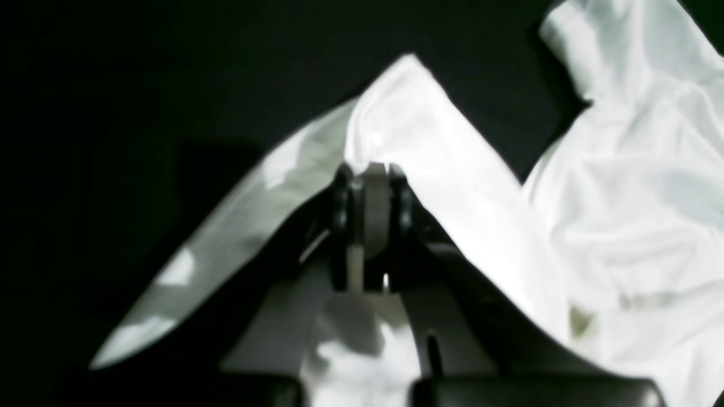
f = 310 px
Question: what is distance of pixel (567, 242) to the camera
In cm, please.
Answer: Roughly 19.2 centimetres.

Question: How far away does pixel (161, 234) sit from the point where this was shot? In cm, please.
Answer: The depth is 15.1 centimetres.

Question: Which one is deeper in the image, pixel (118, 169) or pixel (680, 155)?
Answer: pixel (680, 155)

Question: State how much farther from the camera pixel (610, 80) is than pixel (270, 38). In cm, please.
Answer: Looks like 4.0 centimetres.

Question: Let me know the depth of pixel (166, 299). In cm, please.
Answer: That's 14.3 centimetres.

Question: Measure pixel (161, 234) to pixel (567, 242), straight line. In cm, please.
Answer: Estimated: 23.1 centimetres.

Question: Any idea how far pixel (680, 155) is from pixel (118, 169)? In cm, please.
Answer: About 36.7 centimetres, straight-line.

